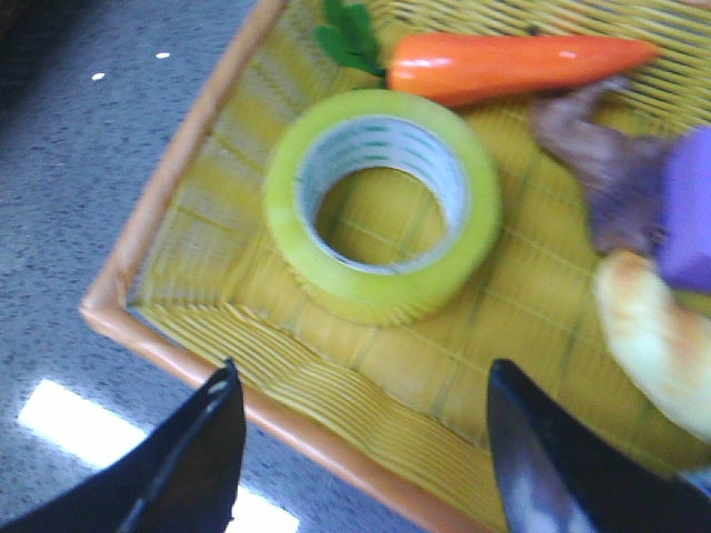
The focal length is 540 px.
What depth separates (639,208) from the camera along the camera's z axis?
27.1 cm

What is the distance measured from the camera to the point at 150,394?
0.288 metres

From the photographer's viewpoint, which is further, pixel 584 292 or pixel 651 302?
pixel 584 292

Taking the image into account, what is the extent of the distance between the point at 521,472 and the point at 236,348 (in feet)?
0.575

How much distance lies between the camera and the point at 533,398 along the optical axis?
0.096 metres

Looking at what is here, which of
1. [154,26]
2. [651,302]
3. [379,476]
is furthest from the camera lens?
[154,26]

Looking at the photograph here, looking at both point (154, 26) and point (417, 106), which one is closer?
point (417, 106)

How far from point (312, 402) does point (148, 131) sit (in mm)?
212

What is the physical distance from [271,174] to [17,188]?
0.584 feet

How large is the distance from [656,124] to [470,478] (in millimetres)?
229

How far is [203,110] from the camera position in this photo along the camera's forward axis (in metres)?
0.269

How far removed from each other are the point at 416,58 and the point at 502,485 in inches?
9.77

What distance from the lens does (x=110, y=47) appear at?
368 mm

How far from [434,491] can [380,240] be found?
0.464ft

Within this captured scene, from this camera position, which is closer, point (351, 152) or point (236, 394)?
point (236, 394)

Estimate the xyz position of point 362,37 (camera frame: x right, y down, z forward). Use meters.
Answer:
(0.002, -0.126, 0.317)

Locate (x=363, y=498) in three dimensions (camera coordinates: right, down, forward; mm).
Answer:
(2, 117, 264)

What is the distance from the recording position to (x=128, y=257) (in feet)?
0.812

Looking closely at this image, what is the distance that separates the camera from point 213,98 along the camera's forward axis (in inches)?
10.68

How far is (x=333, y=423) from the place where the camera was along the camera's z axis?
219mm

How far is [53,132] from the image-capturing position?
0.345m

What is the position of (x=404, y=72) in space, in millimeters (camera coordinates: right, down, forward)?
(25, -101, 303)

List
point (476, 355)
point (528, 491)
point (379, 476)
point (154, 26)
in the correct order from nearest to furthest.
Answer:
1. point (528, 491)
2. point (379, 476)
3. point (476, 355)
4. point (154, 26)
